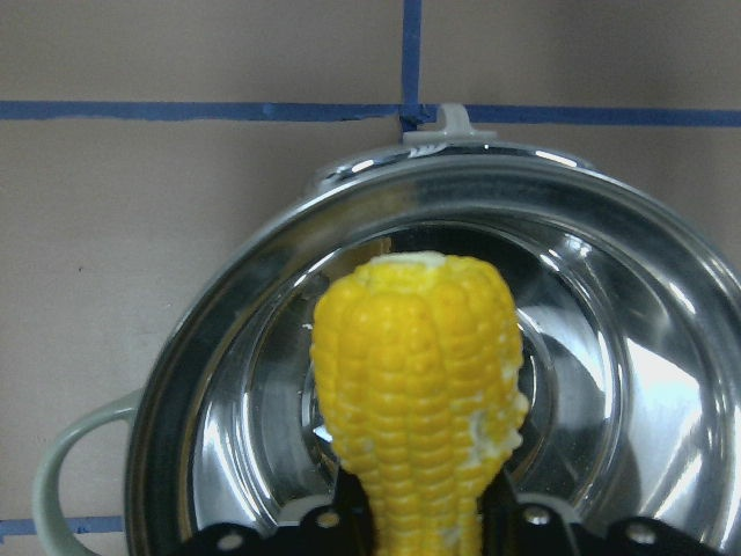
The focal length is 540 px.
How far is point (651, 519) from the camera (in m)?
0.107
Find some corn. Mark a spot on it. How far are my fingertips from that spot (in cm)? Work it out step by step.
Where the fingertips would meet: at (415, 472), depth ≈ 16.0 cm
Corn: at (418, 344), depth ≈ 12.3 cm
Forward = object depth − fingertip depth = 12.3 − 16.0 = -3.7 cm
Right of the fingertips ≈ -0.2 cm
Down from the fingertips ≈ -4.3 cm
Straight-line distance = √(forward² + right² + down²) = √((-3.7)² + (-0.2)² + (-4.3)²) = 5.7 cm
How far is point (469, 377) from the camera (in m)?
0.126
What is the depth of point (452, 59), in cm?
28.2
